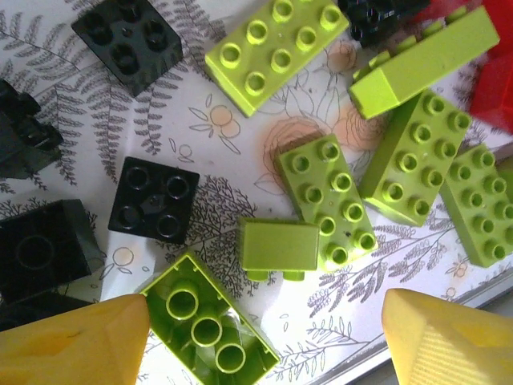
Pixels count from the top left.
1. If a divider were set up midway between the square black brick at pixel (152, 208) and the lego at pixel (276, 42), which compartment would the lego at pixel (276, 42) end up in, from the camera's view: right or left?
right
2. Sorting the lego at pixel (276, 42) and the square black brick at pixel (152, 208) by pixel row counted from the top, smallest first, which ends up first in the list: the square black brick at pixel (152, 208) or the lego at pixel (276, 42)?
the lego
3. From the camera's spot, on which side of the lego at pixel (276, 42) should I tell someone to look for the square black brick at pixel (152, 208), left or right?
left
4. If you cropped rows off the bottom of the photo one at a time, which of the square black brick at pixel (152, 208) or the lego at pixel (276, 42) would disappear first?
the square black brick
